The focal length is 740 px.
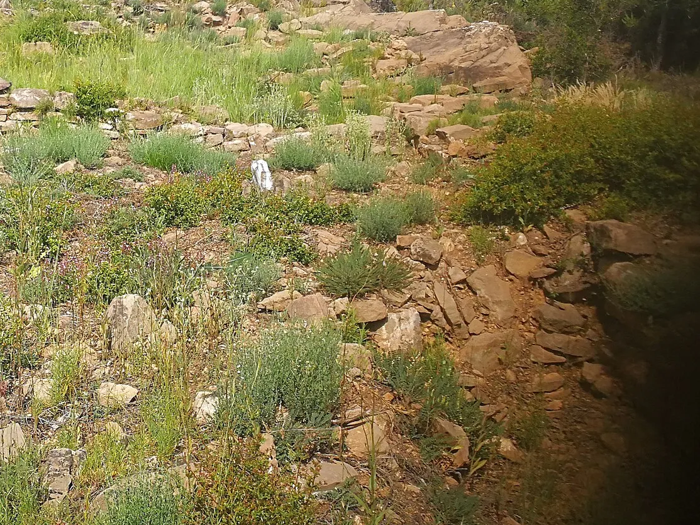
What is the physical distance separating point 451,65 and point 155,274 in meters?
5.27

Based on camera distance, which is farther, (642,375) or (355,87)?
(355,87)

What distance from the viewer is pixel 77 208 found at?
18.6ft

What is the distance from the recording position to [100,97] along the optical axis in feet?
24.9

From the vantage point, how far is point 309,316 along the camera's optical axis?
4.75 m

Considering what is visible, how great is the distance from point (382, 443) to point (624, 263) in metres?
1.77

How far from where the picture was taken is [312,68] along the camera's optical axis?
32.3 feet

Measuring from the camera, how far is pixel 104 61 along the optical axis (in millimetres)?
9115

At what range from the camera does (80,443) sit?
148 inches

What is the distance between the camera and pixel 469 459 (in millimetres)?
3993

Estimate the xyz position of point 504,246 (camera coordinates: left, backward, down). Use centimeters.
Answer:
(-100, -513, -12)

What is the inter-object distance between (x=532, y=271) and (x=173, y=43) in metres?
7.38

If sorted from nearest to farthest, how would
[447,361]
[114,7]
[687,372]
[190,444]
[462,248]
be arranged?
1. [687,372]
2. [190,444]
3. [447,361]
4. [462,248]
5. [114,7]

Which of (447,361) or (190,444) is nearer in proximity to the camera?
(190,444)

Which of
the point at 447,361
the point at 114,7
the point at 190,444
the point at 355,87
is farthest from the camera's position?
the point at 114,7

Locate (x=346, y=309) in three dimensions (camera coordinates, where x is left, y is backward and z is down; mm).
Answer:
(39, -4824, 296)

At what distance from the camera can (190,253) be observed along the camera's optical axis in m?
5.42

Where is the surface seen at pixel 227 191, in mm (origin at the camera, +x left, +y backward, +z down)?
(1024, -6062, -594)

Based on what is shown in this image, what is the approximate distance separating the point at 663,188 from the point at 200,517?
229 centimetres

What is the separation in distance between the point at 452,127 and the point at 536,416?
136 inches

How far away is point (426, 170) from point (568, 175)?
176 centimetres

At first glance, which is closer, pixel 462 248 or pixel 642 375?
pixel 642 375

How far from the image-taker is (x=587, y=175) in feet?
14.5
